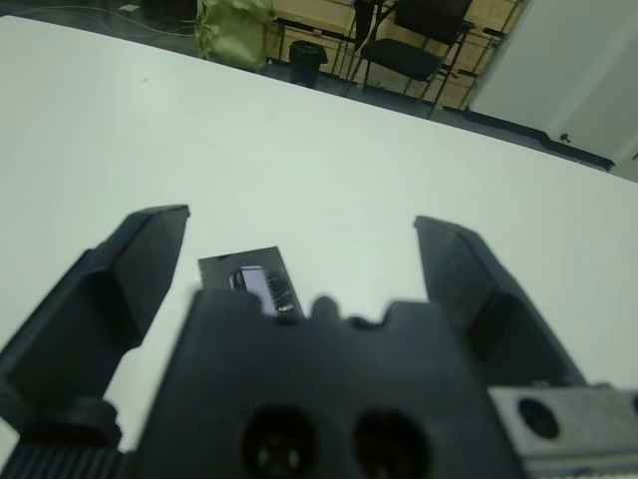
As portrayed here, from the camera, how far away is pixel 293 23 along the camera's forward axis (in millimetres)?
2169

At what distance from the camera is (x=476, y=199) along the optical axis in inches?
13.26

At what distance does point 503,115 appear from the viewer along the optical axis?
2.33 meters

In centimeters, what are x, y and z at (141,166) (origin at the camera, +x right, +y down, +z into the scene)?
(-14.8, -6.9, 27.1)

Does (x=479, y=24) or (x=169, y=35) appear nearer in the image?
(x=479, y=24)

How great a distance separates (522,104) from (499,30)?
560 millimetres

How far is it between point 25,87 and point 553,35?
2.82m

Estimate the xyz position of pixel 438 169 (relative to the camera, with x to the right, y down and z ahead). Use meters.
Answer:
(0.170, -0.089, 0.366)

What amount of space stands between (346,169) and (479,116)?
264.7 centimetres

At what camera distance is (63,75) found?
0.35 metres

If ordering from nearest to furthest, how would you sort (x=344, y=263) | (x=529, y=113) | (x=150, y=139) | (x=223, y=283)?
(x=223, y=283) < (x=344, y=263) < (x=150, y=139) < (x=529, y=113)

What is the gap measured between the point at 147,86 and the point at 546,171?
557mm

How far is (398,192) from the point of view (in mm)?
318

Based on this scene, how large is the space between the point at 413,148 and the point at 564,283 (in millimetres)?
223

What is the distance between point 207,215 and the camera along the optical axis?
0.25 m

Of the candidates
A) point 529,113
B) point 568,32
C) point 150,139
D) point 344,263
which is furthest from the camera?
point 529,113

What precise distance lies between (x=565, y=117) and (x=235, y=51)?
2.45m

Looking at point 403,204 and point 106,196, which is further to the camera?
point 403,204

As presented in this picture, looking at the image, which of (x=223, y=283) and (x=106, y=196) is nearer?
(x=223, y=283)

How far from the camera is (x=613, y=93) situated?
1955 millimetres

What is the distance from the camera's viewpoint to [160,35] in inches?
94.17

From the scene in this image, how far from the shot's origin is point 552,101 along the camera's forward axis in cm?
214.0

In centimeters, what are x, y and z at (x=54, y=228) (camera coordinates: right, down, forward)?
(-17.9, -0.9, 21.2)
